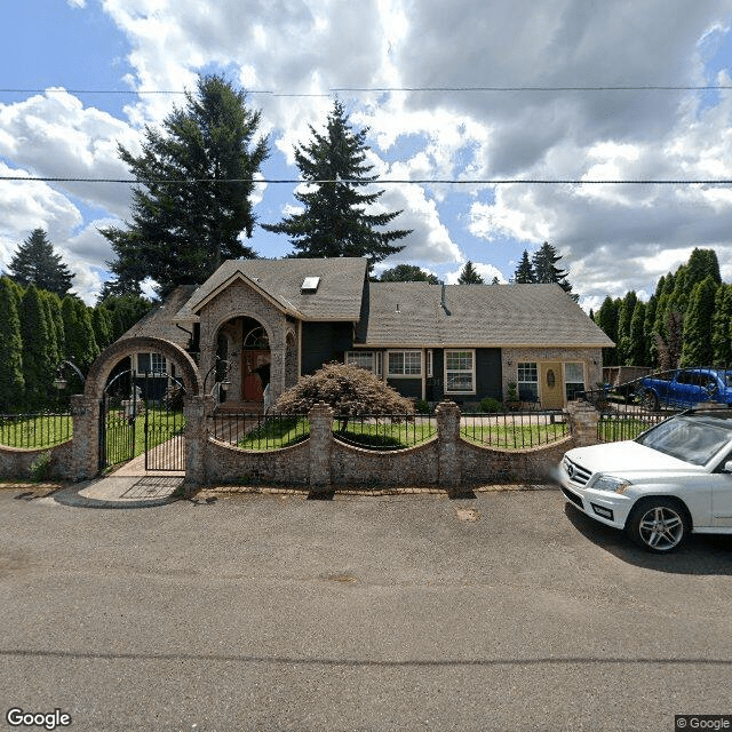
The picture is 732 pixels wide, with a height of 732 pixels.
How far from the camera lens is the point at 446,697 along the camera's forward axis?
132 inches

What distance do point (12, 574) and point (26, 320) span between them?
18458mm

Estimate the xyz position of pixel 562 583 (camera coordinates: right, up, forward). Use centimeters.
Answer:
(245, -272, 512)

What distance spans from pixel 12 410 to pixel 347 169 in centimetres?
3178

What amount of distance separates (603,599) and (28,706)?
222 inches

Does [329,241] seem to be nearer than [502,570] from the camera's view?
No

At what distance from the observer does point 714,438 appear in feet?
20.7

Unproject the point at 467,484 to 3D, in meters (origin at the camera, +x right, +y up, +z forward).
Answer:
(2.17, -2.54, 8.80)

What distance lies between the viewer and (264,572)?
5.48 metres

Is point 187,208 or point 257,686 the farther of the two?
point 187,208

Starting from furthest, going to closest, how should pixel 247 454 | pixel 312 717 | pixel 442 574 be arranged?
1. pixel 247 454
2. pixel 442 574
3. pixel 312 717

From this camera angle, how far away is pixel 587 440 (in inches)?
352

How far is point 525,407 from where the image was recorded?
18.3 meters

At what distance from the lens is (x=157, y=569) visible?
18.3 ft

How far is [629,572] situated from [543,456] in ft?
12.1

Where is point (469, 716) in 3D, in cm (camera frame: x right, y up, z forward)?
(79, -268, 314)

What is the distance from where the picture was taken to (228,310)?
53.1 ft

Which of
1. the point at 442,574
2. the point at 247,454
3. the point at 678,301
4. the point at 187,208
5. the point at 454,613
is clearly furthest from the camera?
the point at 187,208

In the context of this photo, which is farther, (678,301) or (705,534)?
(678,301)

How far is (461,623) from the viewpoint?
4316mm

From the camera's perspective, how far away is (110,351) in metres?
9.66

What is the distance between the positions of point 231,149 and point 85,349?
2098cm

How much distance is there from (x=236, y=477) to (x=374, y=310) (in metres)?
13.6
